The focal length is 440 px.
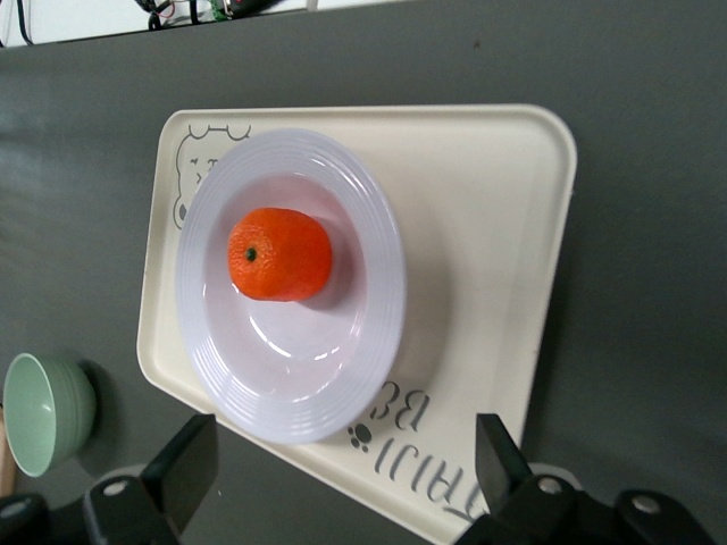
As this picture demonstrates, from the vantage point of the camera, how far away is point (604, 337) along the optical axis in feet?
0.76

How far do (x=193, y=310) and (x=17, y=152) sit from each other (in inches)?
19.31

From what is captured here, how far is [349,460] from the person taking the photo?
318 mm

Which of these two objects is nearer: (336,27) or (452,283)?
(452,283)

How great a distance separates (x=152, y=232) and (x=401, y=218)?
0.904 feet

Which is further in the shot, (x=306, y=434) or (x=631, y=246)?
(x=306, y=434)

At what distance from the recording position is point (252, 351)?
36.8cm

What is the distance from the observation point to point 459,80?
0.28 meters

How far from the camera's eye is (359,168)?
278mm

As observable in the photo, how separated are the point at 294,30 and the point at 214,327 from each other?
0.26 meters

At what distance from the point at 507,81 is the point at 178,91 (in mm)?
327

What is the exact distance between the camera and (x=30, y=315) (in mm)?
616

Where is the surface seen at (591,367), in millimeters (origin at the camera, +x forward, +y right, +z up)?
(236, 121, -50)

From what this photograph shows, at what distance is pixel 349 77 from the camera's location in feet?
1.06

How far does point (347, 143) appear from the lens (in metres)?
0.32

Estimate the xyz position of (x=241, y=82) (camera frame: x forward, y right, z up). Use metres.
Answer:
(0.385, -0.111, 0.169)

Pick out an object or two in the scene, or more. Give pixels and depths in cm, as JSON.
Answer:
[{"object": "tray", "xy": [487, 216], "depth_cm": 26.5}, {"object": "plate", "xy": [341, 341], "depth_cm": 32.3}]

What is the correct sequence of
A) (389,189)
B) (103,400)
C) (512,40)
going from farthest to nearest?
(103,400), (389,189), (512,40)
